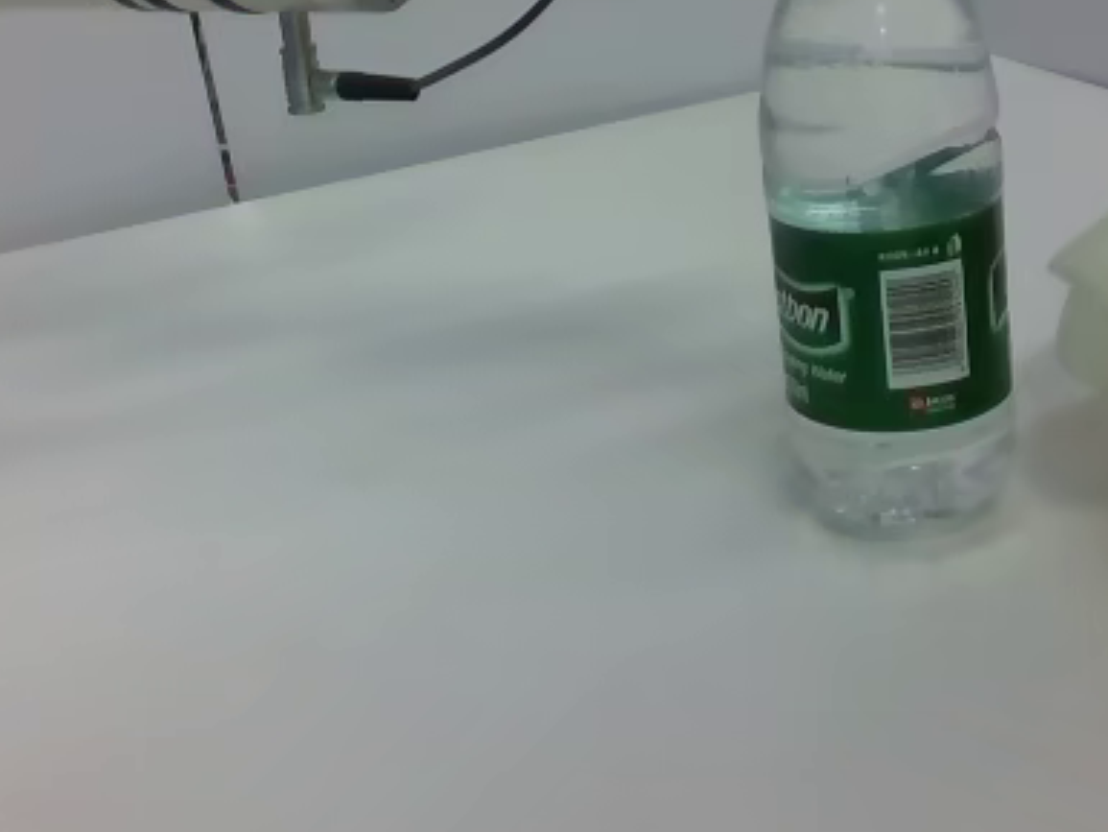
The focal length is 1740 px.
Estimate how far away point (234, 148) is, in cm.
86.4
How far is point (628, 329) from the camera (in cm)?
63.2
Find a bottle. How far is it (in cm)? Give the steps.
Location: (876, 119)
Endpoints: (765, 184), (1004, 165)
Size in the image = √((1004 - 765)² + (184 - 165)²) = 240 px
Physical size ≈ 5.9 cm
Distance = focal length · physical size / size in the image = 1740 · 5.9 / 240 = 42.8 cm
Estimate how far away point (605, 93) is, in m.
0.913
